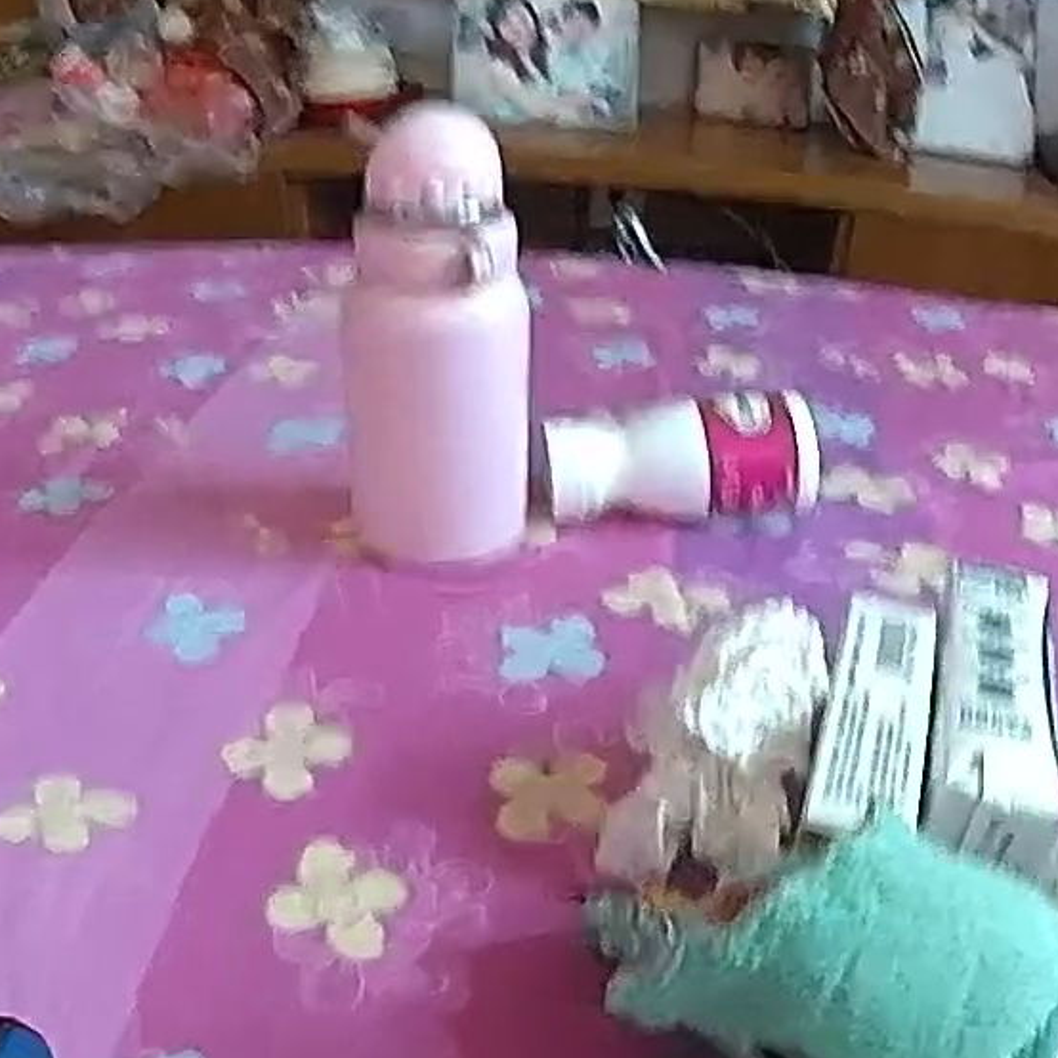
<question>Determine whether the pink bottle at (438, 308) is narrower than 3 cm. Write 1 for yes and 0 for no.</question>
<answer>0</answer>
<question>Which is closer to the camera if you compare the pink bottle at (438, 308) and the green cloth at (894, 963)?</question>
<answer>green cloth</answer>
